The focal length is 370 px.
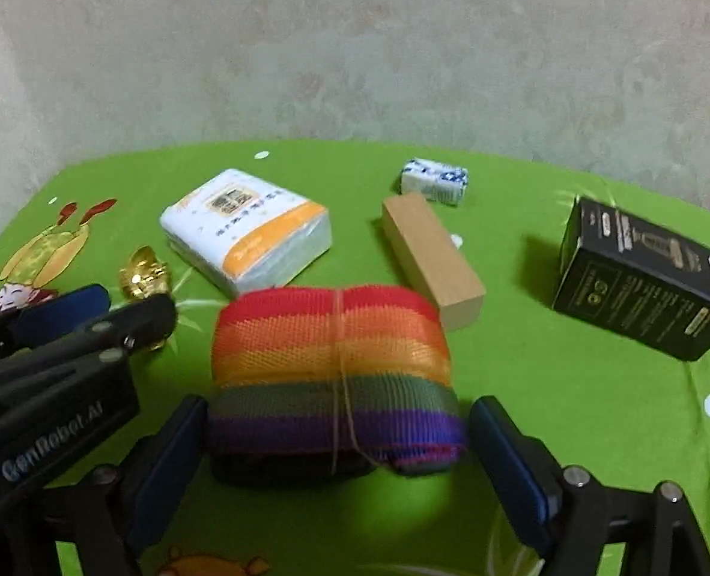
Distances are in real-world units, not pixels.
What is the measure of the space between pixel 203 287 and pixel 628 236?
7.32 inches

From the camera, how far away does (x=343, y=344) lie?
0.100 meters

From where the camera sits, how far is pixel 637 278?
10.9 centimetres

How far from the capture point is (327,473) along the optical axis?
0.094 meters

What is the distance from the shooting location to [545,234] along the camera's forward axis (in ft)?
0.570

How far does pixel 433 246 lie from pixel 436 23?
0.148 metres

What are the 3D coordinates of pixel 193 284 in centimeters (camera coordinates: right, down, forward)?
(-7.7, -0.2, 16.6)

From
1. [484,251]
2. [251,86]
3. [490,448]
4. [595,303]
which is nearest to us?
[490,448]

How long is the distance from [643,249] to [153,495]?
0.570ft

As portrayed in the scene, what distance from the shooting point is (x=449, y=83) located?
0.207 metres

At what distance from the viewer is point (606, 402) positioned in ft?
0.370

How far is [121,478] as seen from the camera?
6.1 centimetres

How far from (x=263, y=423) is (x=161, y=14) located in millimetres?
277

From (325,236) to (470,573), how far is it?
5.65 inches

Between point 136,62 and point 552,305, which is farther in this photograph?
point 136,62

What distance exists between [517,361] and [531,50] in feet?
0.611

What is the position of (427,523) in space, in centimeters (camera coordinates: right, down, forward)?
(2.3, 7.1, 9.5)

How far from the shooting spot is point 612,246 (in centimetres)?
11.4

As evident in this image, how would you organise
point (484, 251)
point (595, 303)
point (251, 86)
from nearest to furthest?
point (595, 303) < point (484, 251) < point (251, 86)

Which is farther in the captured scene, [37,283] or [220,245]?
[37,283]

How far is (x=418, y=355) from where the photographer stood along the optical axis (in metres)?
0.101

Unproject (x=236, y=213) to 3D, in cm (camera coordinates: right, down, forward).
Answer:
(-5.1, -3.3, 15.4)

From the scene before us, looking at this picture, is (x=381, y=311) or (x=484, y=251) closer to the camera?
(x=381, y=311)
